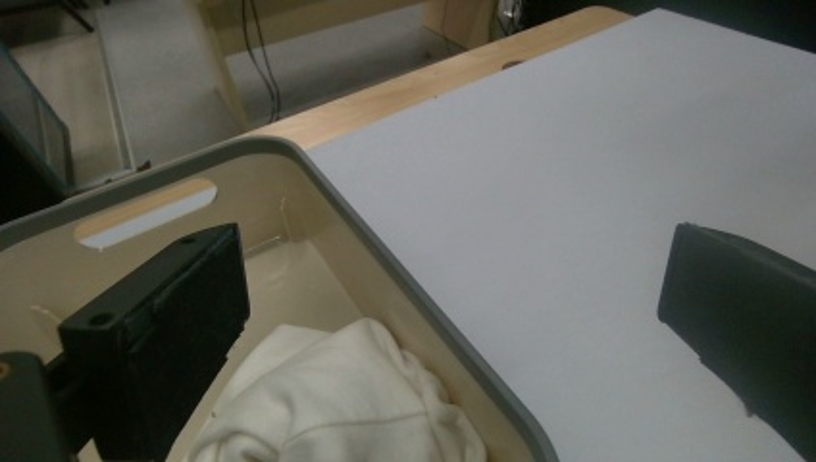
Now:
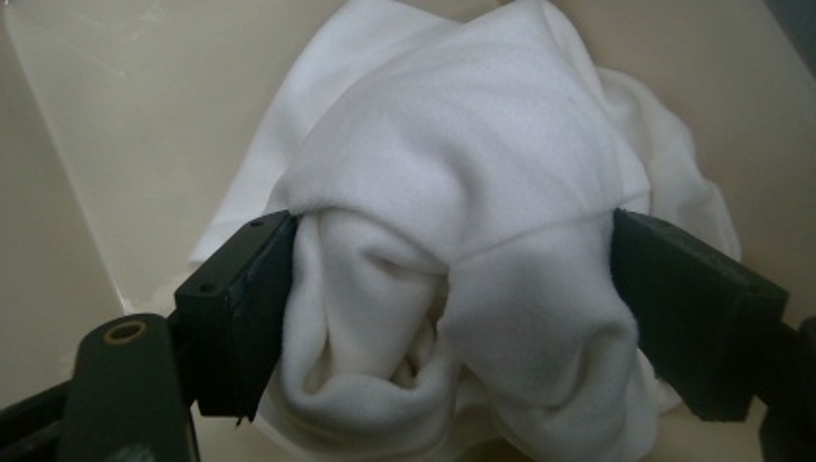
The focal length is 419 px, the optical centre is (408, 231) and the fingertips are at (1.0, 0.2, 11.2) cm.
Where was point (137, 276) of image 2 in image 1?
out of view
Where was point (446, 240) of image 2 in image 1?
[281, 441]
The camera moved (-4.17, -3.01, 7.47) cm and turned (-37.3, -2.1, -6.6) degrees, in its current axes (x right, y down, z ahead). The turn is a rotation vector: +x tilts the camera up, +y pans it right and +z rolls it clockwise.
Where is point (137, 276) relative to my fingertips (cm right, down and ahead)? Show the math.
Same point in image 1: out of view, so can't triangulate
Depth by eye ≈ 16.4 cm
Right of the camera = (x - centre x) · depth / focal length = (137 - 408) · 16.4 / 419 = -10.6 cm
Down from the camera = (y - centre y) · depth / focal length = (276 - 231) · 16.4 / 419 = 1.8 cm
Offset = (right, down, depth) - fingertips = (-10.6, 1.8, 16.4) - (1.0, 0.2, 11.2) = (-11.6, 1.6, 5.2) cm
Would closing now pinch that exact spot? no
